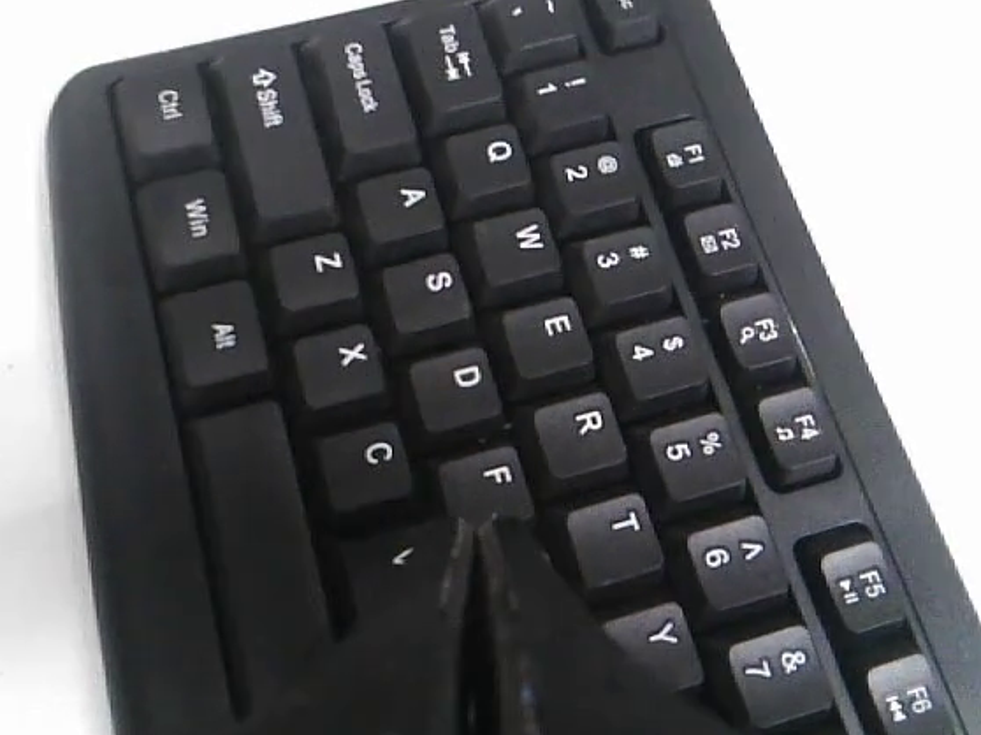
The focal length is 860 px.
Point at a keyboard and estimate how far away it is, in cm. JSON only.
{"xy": [422, 261], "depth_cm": 16.2}
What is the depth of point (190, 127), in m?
0.17
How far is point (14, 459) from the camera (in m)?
0.17
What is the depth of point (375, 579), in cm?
14.6
